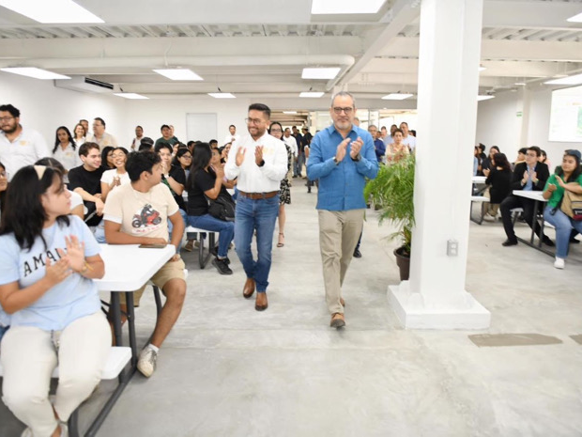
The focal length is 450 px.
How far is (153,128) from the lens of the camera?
15943 millimetres

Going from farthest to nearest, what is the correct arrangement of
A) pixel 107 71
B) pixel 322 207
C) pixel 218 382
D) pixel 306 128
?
1. pixel 306 128
2. pixel 107 71
3. pixel 322 207
4. pixel 218 382

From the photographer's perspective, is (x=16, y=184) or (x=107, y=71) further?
(x=107, y=71)

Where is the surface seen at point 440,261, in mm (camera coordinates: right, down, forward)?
(1113, 321, 3328)

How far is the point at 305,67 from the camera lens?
8544 mm

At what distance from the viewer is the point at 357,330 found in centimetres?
324

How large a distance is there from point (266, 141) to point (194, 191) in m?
1.35

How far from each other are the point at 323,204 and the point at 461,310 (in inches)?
50.7

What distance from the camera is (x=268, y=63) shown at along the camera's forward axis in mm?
7789

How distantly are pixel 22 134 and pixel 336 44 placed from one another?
5.19 metres

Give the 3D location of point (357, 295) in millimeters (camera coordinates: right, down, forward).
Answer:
(583, 678, 3955)

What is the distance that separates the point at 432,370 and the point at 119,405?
5.82 feet

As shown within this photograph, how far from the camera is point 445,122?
10.4ft

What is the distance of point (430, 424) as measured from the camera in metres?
2.21

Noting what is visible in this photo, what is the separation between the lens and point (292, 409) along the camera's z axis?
91.6 inches

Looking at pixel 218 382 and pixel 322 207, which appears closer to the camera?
pixel 218 382

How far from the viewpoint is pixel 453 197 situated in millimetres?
3247

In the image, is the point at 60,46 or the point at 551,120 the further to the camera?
the point at 551,120

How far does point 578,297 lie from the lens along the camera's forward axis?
3958 millimetres

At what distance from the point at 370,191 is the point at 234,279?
160 cm

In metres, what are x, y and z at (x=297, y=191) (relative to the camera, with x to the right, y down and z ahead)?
(0.16, -0.71, 11.79)

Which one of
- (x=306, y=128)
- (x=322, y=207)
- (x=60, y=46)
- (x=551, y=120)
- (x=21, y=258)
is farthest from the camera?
(x=306, y=128)

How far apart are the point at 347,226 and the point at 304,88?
10769 mm
